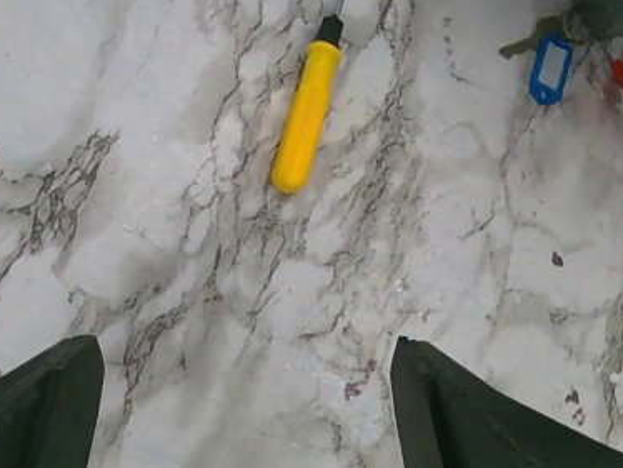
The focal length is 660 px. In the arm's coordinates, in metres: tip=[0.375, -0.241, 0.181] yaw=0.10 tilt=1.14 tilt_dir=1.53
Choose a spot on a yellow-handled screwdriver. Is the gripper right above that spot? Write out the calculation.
Yellow-handled screwdriver: pixel (309, 110)
Where the gripper would land: (162, 395)
Offset right in the picture ≈ 0.065 m
Offset up in the picture ≈ 0.140 m
Picture right, in the arm's axes = (cos(yaw), sin(yaw)) = (cos(0.10), sin(0.10)) = (0.995, 0.100)
Picture up, in the arm's axes = (-sin(yaw), cos(yaw)) = (-0.100, 0.995)
Move = offset right · picture right + offset up · picture up = 0.065 · (0.995, 0.100) + 0.140 · (-0.100, 0.995) = (0.051, 0.146) m
Goal = tip + move = (0.375, -0.241) + (0.051, 0.146) = (0.426, -0.095) m
Length of the move = √(0.051² + 0.146²) = 0.155 m
Lined up (within 0.02 m)? 0.155 ≥ 0.02, so no
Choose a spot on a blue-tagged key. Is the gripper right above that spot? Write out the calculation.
Blue-tagged key: pixel (553, 60)
Where the gripper would land: (162, 395)
Offset right in the picture ≈ 0.231 m
Offset up in the picture ≈ 0.205 m
Picture right, in the arm's axes = (cos(yaw), sin(yaw)) = (cos(0.10), sin(0.10)) = (0.995, 0.100)
Picture up, in the arm's axes = (-sin(yaw), cos(yaw)) = (-0.100, 0.995)
Move = offset right · picture right + offset up · picture up = 0.231 · (0.995, 0.100) + 0.205 · (-0.100, 0.995) = (0.209, 0.227) m
Goal = tip + move = (0.375, -0.241) + (0.209, 0.227) = (0.584, -0.014) m
Length of the move = √(0.209² + 0.227²) = 0.309 m
Lined up (within 0.02 m)? 0.309 ≥ 0.02, so no
